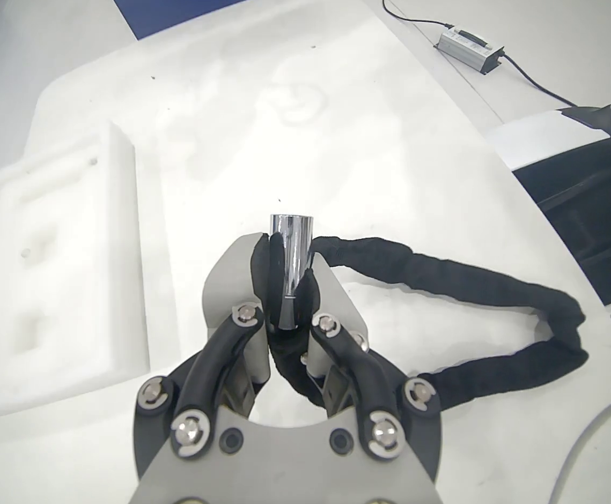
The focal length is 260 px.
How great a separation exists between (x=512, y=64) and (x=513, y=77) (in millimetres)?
93

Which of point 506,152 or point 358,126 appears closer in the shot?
point 358,126

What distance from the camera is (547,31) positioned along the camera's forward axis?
124.0 centimetres

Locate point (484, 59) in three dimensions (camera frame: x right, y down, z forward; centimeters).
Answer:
(77.5, -83.0, 110.1)

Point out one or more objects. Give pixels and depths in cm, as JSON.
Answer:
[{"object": "lock cylinder", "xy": [292, 251], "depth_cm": 10.9}]

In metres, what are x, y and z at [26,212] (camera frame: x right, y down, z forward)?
(-0.325, -0.047, 0.264)

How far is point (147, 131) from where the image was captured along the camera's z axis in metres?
0.340

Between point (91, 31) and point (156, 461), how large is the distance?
2829mm

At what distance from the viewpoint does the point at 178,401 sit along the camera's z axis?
6.3 centimetres

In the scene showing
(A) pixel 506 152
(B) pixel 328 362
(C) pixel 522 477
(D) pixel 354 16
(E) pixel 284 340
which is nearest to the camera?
(B) pixel 328 362

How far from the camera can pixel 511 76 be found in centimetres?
112.5

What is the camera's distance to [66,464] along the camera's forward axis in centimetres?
18.3

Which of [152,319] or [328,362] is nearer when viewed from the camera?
[328,362]

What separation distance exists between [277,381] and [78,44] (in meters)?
2.730

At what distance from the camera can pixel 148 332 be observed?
0.231 m

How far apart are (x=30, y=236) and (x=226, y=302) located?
1.038 ft

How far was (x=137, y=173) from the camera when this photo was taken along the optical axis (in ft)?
1.022

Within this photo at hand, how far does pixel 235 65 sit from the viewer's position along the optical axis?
0.374 metres
